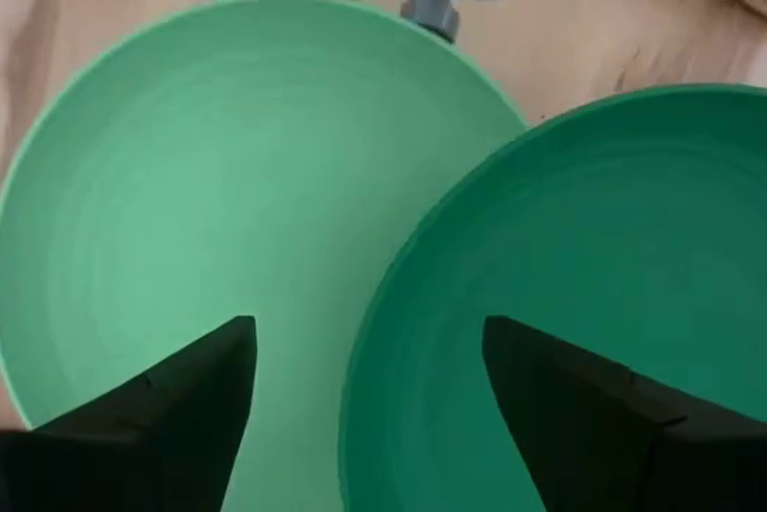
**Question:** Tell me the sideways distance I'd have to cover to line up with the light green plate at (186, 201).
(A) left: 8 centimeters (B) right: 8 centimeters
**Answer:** A

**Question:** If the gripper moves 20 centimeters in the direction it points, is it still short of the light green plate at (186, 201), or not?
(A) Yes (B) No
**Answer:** B

